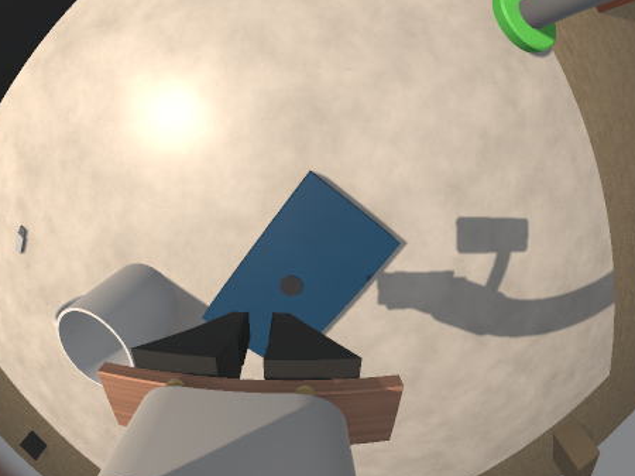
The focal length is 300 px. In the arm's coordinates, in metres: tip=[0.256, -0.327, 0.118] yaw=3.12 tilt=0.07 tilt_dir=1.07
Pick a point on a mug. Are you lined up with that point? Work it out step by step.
Mug: at (124, 310)
Where the gripper would land: (283, 236)
Gap right in the image ≈ -0.138 m
Gap up in the image ≈ -0.053 m
Image right, in the arm's axes = (cos(yaw), sin(yaw)) = (cos(3.12), sin(3.12)) = (-1.000, 0.022)
Image up, in the arm's axes = (-sin(yaw), cos(yaw)) = (-0.022, -1.000)
Move = gap right · image right + gap up · image up = -0.138 · (-1.000, 0.022) + (-0.053) · (-0.022, -1.000) = (0.139, 0.050) m
New position = tip + move = (0.256, -0.327) + (0.139, 0.050) = (0.395, -0.277) m
Distance to move = √(0.139² + 0.050²) = 0.148 m
Lined up (within 0.02 m)? 0.148 ≥ 0.02, so no
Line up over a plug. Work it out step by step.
Plug: at (20, 239)
Where the gripper would land: (283, 236)
Gap right in the image ≈ -0.376 m
Gap up in the image ≈ -0.014 m
Image right, in the arm's axes = (cos(yaw), sin(yaw)) = (cos(3.12), sin(3.12)) = (-1.000, 0.022)
Image up, in the arm's axes = (-sin(yaw), cos(yaw)) = (-0.022, -1.000)
Move = gap right · image right + gap up · image up = -0.376 · (-1.000, 0.022) + (-0.014) · (-0.022, -1.000) = (0.376, 0.006) m
New position = tip + move = (0.256, -0.327) + (0.376, 0.006) = (0.632, -0.321) m
Distance to move = √(0.376² + 0.006²) = 0.376 m
Lined up before moving (within 0.02 m)? 0.376 ≥ 0.02, so no
